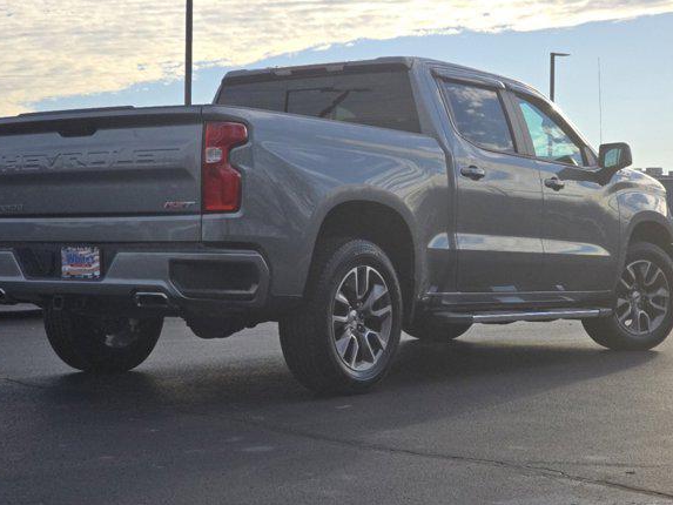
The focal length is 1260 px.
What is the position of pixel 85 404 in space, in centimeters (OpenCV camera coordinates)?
(-140, 85, 700)

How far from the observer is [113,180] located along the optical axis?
6.74 metres

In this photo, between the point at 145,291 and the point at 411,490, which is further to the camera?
the point at 145,291

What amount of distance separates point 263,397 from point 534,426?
5.70 feet

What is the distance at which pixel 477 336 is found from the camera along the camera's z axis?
37.1 ft

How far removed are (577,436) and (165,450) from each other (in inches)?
77.0

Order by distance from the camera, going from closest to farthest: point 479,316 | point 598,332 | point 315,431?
point 315,431
point 479,316
point 598,332

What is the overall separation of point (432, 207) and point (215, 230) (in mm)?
1782

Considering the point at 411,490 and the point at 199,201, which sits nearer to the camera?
the point at 411,490

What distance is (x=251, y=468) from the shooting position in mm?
5246

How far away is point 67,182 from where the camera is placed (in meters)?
6.93

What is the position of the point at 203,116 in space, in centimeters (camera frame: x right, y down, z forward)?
(-68, -70, 648)

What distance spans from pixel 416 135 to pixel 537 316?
168 cm

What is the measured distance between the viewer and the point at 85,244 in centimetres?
682

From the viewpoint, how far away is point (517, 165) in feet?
28.0

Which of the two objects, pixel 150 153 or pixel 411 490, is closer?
pixel 411 490

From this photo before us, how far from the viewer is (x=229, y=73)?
926 centimetres

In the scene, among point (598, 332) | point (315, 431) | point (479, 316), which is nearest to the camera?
point (315, 431)

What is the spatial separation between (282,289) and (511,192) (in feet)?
7.78

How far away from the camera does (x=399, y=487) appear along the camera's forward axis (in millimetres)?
4877

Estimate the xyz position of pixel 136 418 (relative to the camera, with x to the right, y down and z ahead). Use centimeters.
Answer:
(-104, 86, 652)

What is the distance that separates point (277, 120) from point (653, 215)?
172 inches

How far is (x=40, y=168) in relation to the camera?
7037 millimetres
